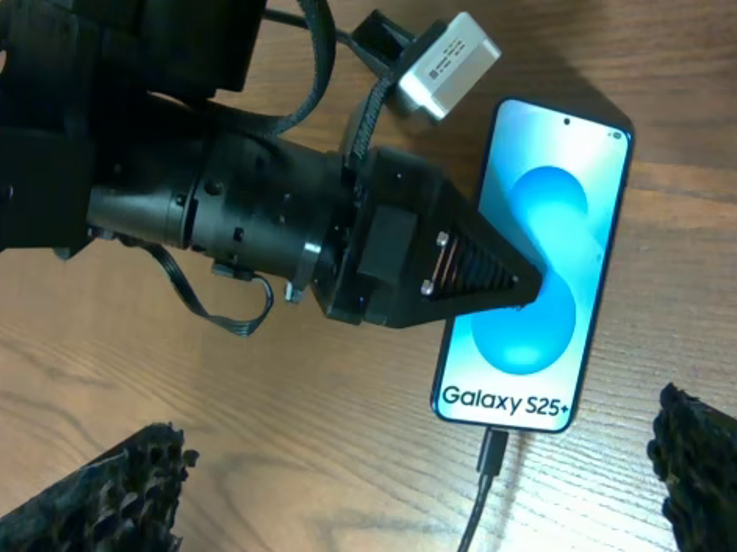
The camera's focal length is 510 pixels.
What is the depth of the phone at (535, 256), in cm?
25.6
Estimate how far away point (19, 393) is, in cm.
60.1
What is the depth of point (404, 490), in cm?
31.1
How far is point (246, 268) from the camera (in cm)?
20.2
